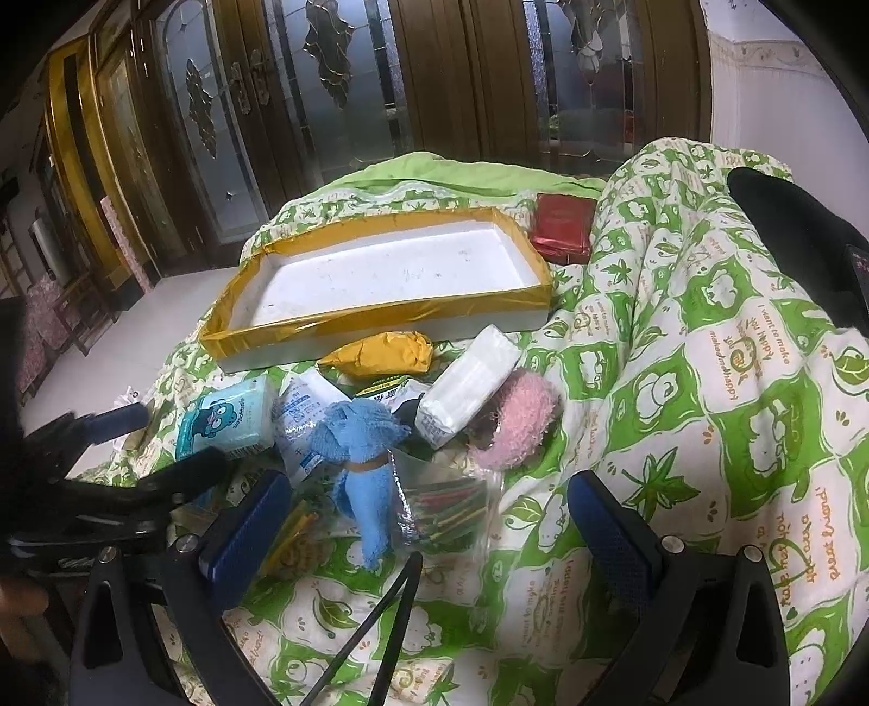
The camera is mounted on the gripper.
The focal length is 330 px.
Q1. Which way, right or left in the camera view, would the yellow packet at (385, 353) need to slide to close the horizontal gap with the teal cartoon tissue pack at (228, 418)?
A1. Left

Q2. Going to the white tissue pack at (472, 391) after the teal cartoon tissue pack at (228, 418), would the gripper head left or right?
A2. Right

